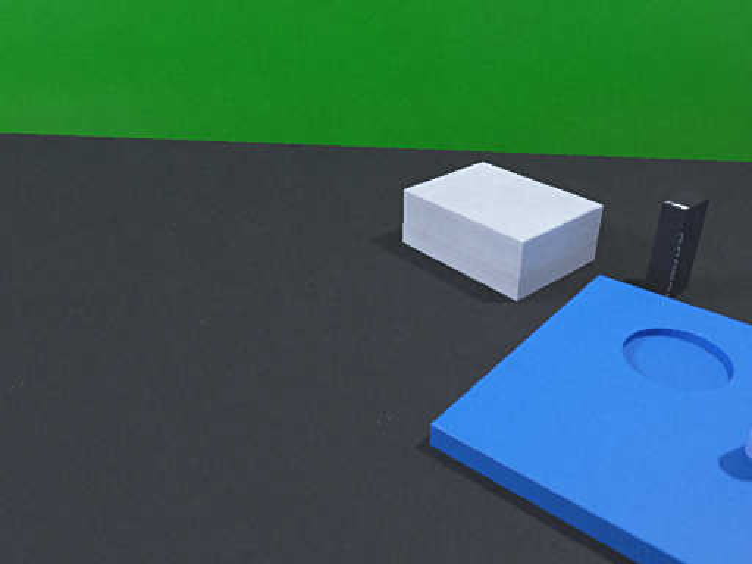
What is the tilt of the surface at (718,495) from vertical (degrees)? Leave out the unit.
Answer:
90
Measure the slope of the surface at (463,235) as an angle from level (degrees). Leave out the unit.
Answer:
90
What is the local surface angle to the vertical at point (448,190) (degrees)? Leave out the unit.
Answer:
90
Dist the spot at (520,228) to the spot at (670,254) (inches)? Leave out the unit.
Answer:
3
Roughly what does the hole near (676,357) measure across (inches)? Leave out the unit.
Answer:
2
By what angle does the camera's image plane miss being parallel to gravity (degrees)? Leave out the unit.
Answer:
31
